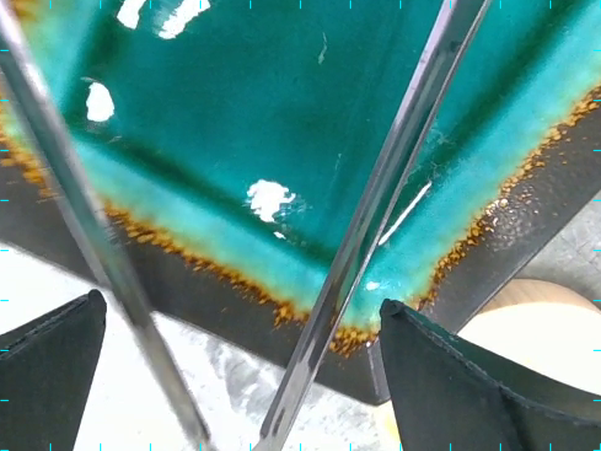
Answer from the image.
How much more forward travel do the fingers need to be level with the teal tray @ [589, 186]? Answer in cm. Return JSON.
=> {"result_cm": 4.0}
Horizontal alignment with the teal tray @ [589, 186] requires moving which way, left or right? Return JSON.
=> {"result": "right"}
